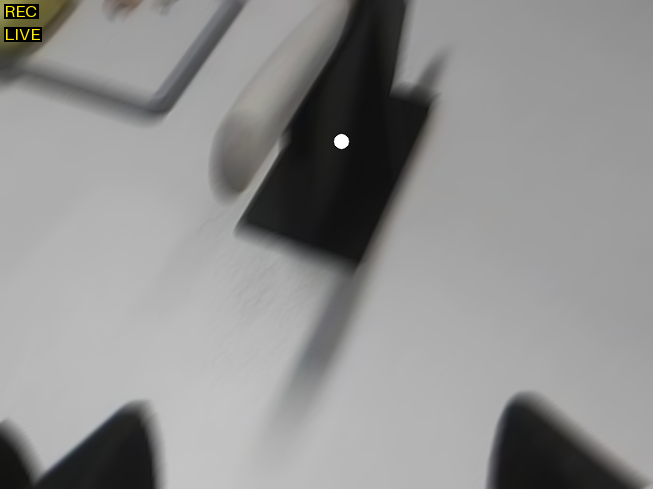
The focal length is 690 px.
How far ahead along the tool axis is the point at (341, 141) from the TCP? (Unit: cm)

28.6 cm

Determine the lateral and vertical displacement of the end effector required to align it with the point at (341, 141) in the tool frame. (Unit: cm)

Right by 1.2 cm / up by 0.2 cm

